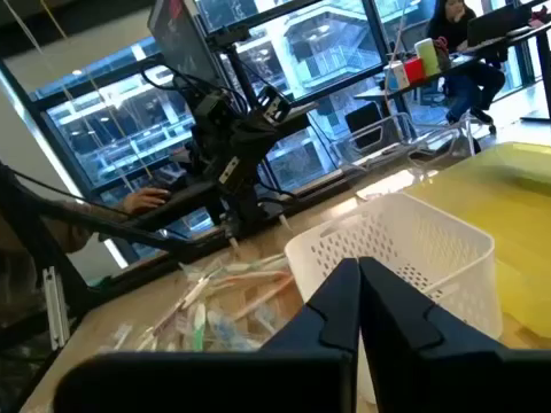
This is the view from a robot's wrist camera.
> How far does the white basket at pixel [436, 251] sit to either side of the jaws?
Around 99 millimetres right.
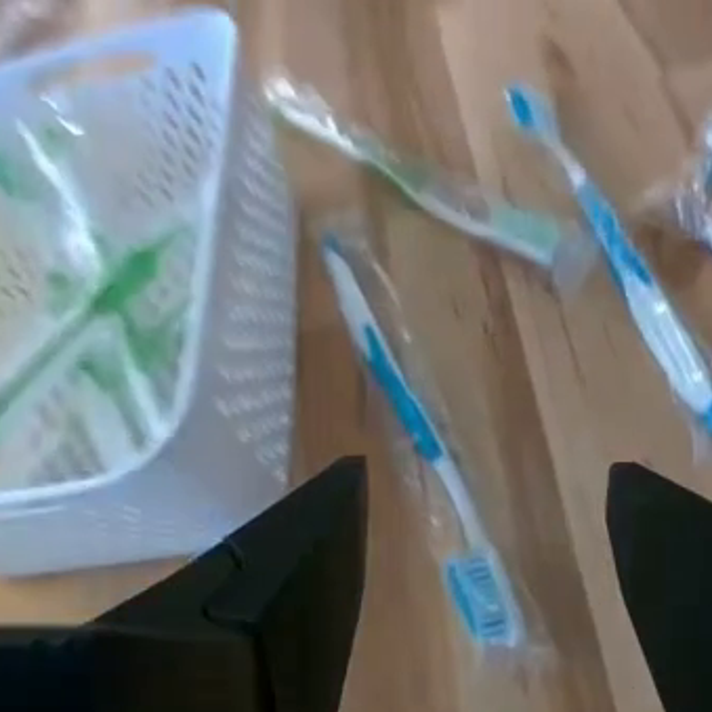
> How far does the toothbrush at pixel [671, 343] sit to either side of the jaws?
Around 71 millimetres right.
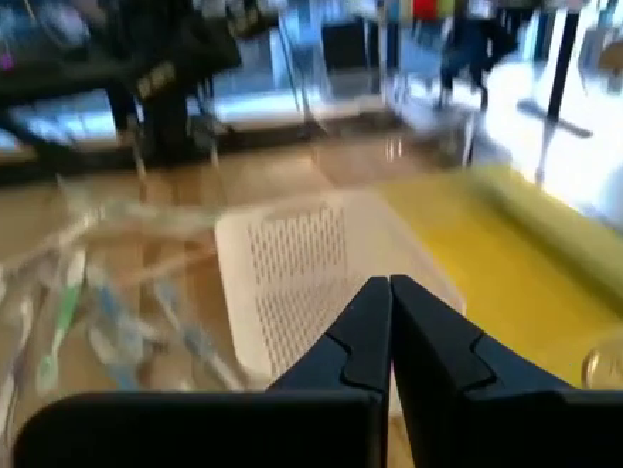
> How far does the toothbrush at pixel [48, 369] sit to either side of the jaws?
Around 251 millimetres left.
